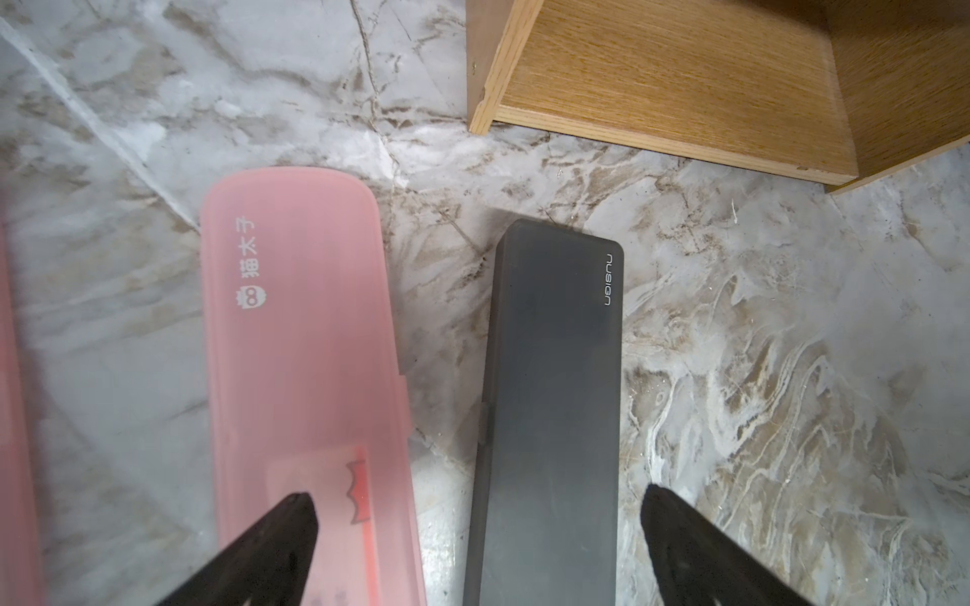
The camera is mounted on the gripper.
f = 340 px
### How far in the gripper's pointing direction does the pink case at <308, 394> lie beyond the fingertips?
2.0 inches

### how much left or right till im lined up with the pink case at <308, 394>
left by 2.8 inches

### Tell me if the black case at <547, 465> is further right than the fingers.
yes

### How far must I push the gripper forward so the fingertips line up with the black case at <547, 465>?
2.0 inches

